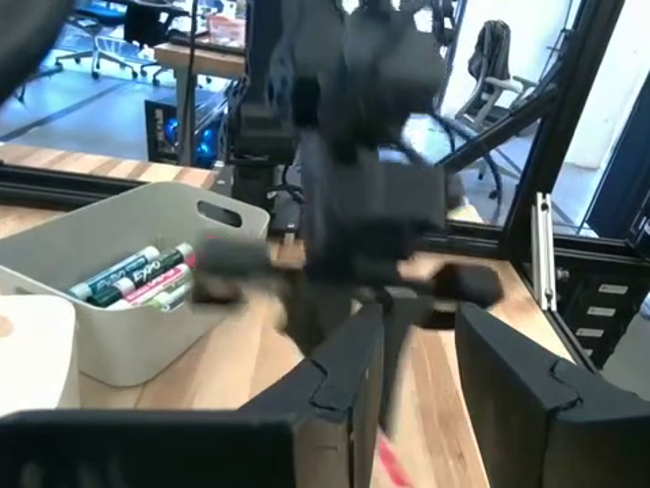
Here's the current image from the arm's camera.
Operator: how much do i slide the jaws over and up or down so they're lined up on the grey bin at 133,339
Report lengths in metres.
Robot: Centering the claw on the grey bin means moving it 0.188 m to the left and 0.112 m down.
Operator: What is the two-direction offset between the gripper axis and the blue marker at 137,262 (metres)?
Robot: The in-plane displacement from the gripper axis to the blue marker at 137,262 amounts to 0.258 m to the left and 0.108 m down.
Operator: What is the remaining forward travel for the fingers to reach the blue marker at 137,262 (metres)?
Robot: Depth-wise, along the approach, the blue marker at 137,262 lies in front of the fingers by 0.311 m.
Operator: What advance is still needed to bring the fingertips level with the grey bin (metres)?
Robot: Looking down the gripper's axis, the fingertips are behind the grey bin by 0.173 m.
